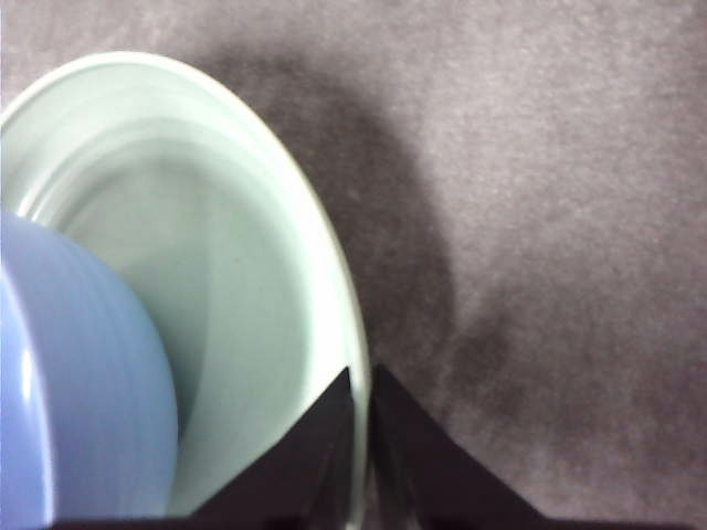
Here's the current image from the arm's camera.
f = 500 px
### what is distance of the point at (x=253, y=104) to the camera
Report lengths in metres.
0.171 metres from the camera.

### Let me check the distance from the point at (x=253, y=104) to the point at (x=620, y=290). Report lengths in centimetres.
About 12.7 centimetres.

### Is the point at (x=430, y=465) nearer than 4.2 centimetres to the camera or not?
no

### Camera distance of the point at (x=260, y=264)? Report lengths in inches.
Its depth is about 5.8 inches.

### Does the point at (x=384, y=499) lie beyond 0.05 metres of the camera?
yes

